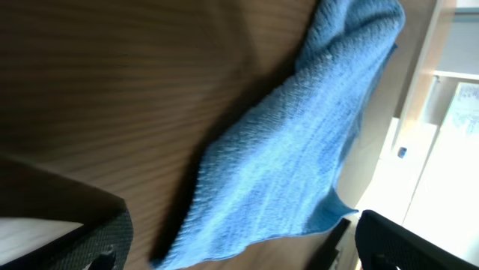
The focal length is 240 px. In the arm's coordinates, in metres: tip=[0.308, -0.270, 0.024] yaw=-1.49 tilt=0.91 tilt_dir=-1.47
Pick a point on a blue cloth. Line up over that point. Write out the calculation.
Blue cloth: at (266, 198)
Going straight down, the gripper lands at: (178, 186)
Gap right in the picture ≈ 0.075 m
Gap up in the picture ≈ -0.054 m
Picture right, in the arm's axes = (cos(yaw), sin(yaw)) = (cos(-1.49), sin(-1.49)) = (0.081, -0.997)
Picture up, in the arm's axes = (-sin(yaw), cos(yaw)) = (0.997, 0.081)
Move = gap right × picture right + gap up × picture up = 0.075 × (0.081, -0.997) + (-0.054) × (0.997, 0.081) = (-0.048, -0.079) m
Target = tip + move = (0.308, -0.270) + (-0.048, -0.079) = (0.260, -0.349) m
Distance to move = √((-0.048)² + (-0.079)²) = 0.092 m
Lined up already (within 0.02 m)? 0.092 ≥ 0.02, so no
